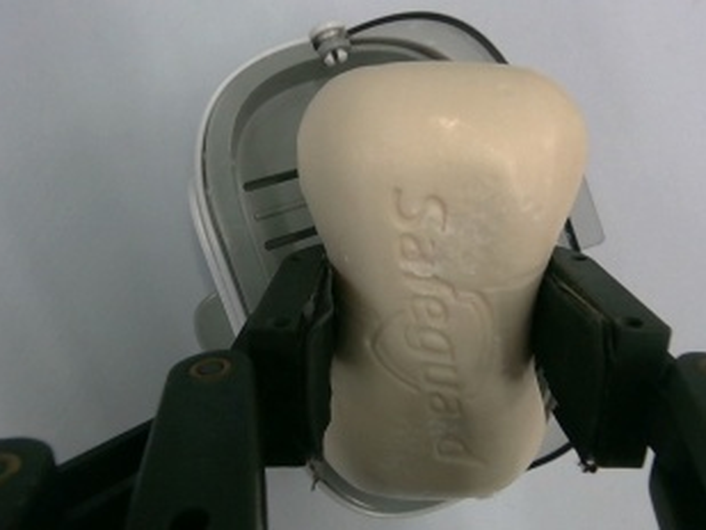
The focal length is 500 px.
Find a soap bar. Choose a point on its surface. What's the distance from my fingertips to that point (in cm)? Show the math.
Where the fingertips would meet: at (431, 284), depth ≈ 11.2 cm
Soap bar: at (442, 142), depth ≈ 7.4 cm
Forward = object depth − fingertip depth = 7.4 − 11.2 = -3.8 cm
Right of the fingertips ≈ -0.1 cm
Down from the fingertips ≈ -2.3 cm
Straight-line distance = √(forward² + right² + down²) = √((-3.8)² + (-0.1)² + (-2.3)²) = 4.4 cm
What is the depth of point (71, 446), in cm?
15.5
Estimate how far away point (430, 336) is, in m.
0.09
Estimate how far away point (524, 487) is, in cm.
18.5
